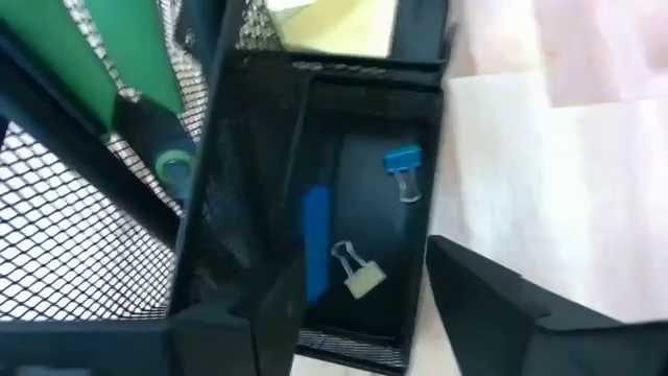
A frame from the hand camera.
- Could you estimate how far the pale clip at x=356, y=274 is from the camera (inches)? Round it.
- The camera sees the pale clip at x=356, y=274 at a depth of 6 in.
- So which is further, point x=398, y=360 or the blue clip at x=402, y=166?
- Comparing point x=398, y=360 with the blue clip at x=402, y=166, the object at greater depth is the blue clip at x=402, y=166.
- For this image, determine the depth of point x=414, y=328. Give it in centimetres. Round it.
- Point x=414, y=328 sits 14 cm from the camera.
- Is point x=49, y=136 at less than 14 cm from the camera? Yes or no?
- yes
